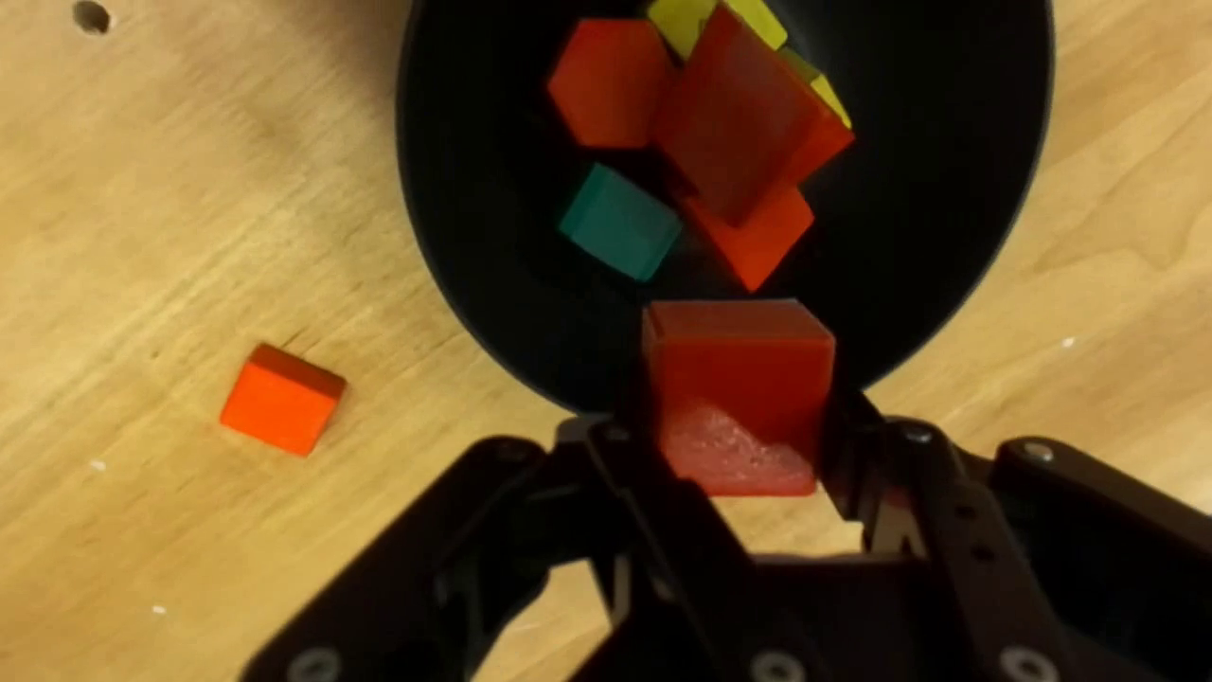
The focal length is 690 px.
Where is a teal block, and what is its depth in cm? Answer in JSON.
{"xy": [620, 224], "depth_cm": 21.2}
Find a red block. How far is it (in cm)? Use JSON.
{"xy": [739, 353], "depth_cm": 14.2}
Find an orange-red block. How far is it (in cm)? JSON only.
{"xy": [284, 399], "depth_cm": 24.4}
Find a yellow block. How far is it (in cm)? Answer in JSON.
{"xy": [684, 29], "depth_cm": 20.3}
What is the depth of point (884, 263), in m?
0.23
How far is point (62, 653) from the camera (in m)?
0.30
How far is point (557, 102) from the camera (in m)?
0.20
